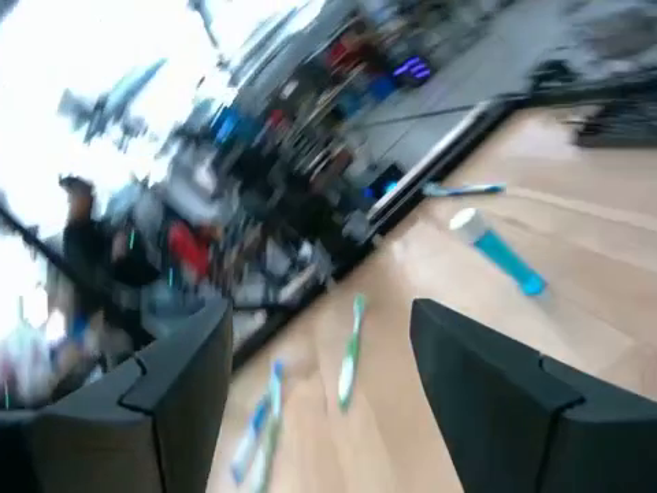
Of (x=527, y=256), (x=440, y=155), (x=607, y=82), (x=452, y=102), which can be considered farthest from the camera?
(x=452, y=102)

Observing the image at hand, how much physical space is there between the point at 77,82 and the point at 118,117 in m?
0.420

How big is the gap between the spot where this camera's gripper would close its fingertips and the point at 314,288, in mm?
666

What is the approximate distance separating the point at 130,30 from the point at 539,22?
383.9cm

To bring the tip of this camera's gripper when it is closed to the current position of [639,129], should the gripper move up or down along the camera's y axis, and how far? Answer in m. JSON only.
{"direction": "up", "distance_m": 0.127}

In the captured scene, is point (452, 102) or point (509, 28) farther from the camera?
point (509, 28)

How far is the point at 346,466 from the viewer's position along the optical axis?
400mm

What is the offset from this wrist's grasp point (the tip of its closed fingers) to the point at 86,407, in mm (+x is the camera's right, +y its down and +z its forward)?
(-31, 3, -55)

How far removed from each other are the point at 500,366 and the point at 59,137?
4.311m

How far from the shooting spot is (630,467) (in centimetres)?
5.2

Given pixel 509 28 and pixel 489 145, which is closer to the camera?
pixel 489 145

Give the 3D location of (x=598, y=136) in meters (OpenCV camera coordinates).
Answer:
(0.278, -0.114, 0.485)

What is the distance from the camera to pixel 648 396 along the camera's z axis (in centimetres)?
26.7

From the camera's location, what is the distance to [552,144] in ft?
1.884

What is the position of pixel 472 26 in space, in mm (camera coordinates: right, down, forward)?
(1865, -2869, 5942)

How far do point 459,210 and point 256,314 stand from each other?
1.249 feet

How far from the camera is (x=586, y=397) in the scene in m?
0.066

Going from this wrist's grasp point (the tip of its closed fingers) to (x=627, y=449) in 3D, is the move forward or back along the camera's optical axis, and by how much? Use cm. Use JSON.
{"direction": "back", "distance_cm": 5.8}

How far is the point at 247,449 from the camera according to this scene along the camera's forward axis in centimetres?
54.4

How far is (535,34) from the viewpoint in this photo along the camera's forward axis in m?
4.231

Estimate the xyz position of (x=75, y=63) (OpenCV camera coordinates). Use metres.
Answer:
(-2.126, -1.540, 3.506)

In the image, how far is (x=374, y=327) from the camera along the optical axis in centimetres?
55.4

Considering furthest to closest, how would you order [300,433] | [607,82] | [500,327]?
[607,82] > [300,433] > [500,327]

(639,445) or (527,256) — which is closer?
(639,445)

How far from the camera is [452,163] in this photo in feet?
2.487

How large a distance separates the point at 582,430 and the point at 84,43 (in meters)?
4.388

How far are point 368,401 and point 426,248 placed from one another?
24.5cm
